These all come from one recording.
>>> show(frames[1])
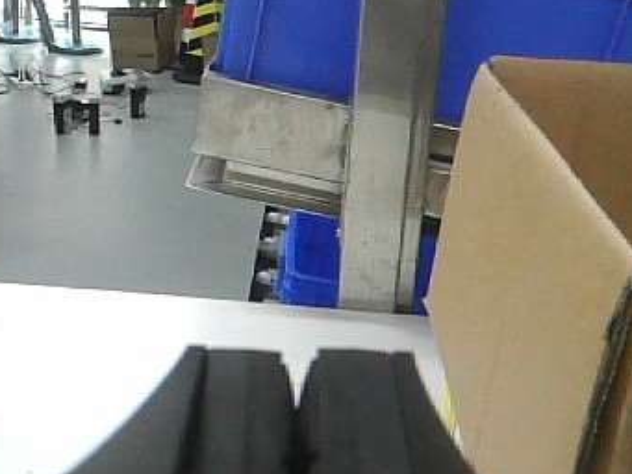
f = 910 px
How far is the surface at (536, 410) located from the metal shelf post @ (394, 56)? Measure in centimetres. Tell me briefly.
Straight line: 44.5 cm.
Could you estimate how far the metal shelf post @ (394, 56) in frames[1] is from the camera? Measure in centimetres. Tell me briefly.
Maybe 68.8 cm.
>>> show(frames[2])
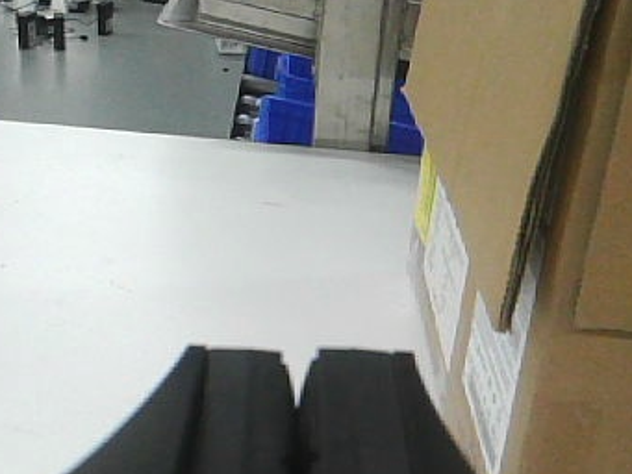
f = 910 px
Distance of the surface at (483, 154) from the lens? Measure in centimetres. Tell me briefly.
Around 31.3 cm.
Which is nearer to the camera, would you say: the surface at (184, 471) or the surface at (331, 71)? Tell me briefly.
The surface at (184, 471), I think.
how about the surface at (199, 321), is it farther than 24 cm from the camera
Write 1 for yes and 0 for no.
1
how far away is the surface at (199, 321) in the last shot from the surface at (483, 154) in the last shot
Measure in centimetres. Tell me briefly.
That's roughly 20.8 cm.
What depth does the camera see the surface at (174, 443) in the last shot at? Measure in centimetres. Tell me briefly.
Depth: 8.8 cm.
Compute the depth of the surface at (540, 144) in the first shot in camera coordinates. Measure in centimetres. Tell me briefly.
Roughly 32.5 cm from the viewpoint.
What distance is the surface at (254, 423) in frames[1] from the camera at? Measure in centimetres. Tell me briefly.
Approximately 9.5 cm.
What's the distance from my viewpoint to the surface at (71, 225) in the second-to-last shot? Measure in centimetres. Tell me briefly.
Its depth is about 271.2 cm.
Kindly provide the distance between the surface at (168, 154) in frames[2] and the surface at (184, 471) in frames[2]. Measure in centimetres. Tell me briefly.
Somewhere around 61.1 cm.
